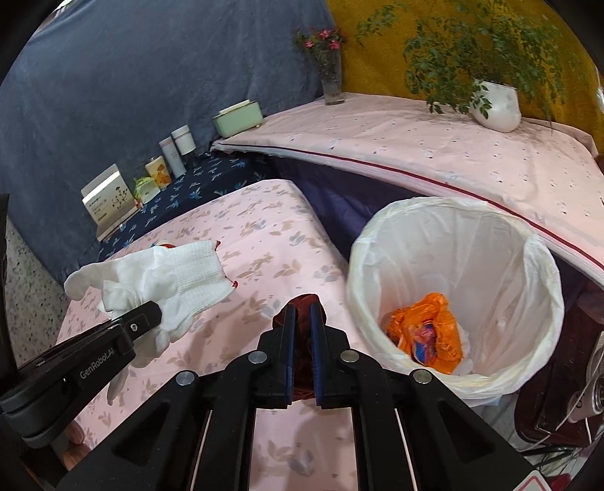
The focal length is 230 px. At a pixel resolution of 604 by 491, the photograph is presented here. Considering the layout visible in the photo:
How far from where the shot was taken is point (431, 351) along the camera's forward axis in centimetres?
28.7

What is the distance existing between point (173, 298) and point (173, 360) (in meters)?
0.11

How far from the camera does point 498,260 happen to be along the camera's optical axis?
24.3 cm

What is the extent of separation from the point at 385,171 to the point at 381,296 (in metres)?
0.20

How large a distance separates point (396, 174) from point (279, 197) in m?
0.20

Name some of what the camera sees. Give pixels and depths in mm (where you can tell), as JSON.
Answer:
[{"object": "lined bin", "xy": [544, 264]}, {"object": "dark red scrunchie", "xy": [299, 302], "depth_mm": 120}]

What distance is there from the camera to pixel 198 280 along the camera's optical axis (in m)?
0.17

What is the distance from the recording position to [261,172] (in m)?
0.80

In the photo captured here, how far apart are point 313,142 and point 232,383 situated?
507 mm

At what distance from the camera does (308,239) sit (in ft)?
0.98

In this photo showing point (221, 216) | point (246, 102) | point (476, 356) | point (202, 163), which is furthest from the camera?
point (202, 163)

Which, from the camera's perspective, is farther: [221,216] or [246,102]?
[246,102]

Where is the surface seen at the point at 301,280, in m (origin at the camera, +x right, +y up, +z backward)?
(-0.002, -0.028, -0.254)

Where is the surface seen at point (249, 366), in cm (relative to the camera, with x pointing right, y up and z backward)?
(-1.9, -3.9, -7.3)

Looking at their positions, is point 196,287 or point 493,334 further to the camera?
point 493,334

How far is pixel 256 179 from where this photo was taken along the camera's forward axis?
0.81 m

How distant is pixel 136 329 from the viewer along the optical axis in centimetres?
11.6

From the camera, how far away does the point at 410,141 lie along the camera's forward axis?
15.82 inches
